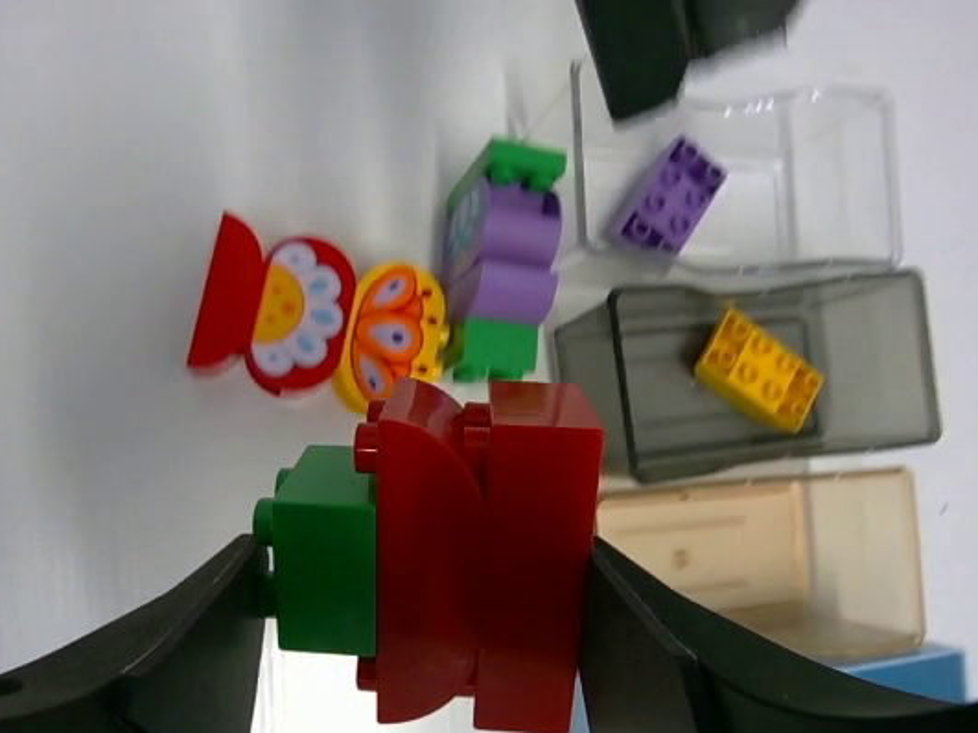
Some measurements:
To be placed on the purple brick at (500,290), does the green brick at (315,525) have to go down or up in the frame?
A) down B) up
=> B
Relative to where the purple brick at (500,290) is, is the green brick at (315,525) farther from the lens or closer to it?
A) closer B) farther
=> A
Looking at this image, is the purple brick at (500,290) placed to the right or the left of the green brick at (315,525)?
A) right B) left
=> A
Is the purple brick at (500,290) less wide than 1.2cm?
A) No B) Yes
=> A
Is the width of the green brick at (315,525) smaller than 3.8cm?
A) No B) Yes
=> B
